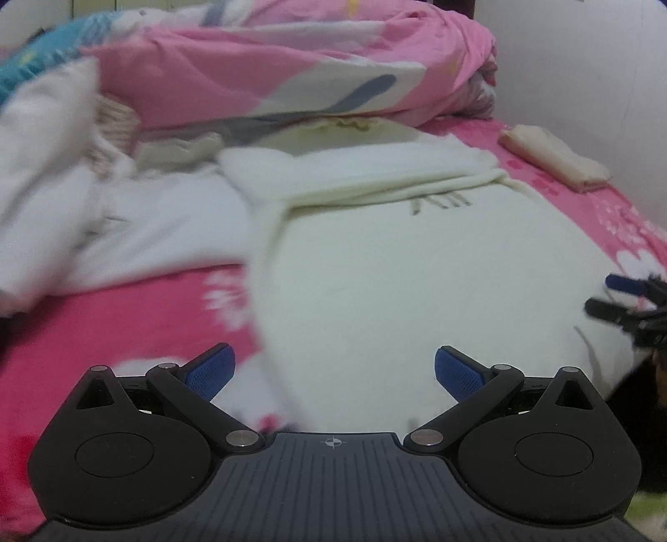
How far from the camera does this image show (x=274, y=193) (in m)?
0.307

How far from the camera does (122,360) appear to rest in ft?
0.600

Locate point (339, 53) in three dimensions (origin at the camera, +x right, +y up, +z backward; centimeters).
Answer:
(0.8, 33.6, -38.6)

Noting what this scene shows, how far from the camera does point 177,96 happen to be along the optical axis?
34.1 centimetres

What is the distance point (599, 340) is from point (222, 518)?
307 mm

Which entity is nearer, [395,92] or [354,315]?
[354,315]

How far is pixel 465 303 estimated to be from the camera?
23.5cm

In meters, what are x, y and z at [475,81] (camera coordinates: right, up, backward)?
(0.402, 0.554, -0.700)

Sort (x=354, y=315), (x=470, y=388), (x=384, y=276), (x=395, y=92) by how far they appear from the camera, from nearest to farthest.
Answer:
(x=470, y=388)
(x=354, y=315)
(x=384, y=276)
(x=395, y=92)

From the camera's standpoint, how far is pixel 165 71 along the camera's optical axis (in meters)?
0.310

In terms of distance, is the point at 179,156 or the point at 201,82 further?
the point at 179,156

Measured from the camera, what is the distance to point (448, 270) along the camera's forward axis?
0.865 feet

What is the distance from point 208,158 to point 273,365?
0.353 meters

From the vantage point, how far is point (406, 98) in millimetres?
490

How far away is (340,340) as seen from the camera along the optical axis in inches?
8.14

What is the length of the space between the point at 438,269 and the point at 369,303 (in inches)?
3.04

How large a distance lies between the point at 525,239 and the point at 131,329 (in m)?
0.401

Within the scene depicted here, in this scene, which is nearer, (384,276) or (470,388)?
(470,388)

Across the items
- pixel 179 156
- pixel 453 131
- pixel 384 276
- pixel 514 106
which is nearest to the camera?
pixel 384 276

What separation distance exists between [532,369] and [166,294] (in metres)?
0.293

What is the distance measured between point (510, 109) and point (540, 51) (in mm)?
437

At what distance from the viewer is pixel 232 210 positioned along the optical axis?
0.998 feet

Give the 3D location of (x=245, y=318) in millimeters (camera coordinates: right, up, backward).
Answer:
(-66, -31, -225)
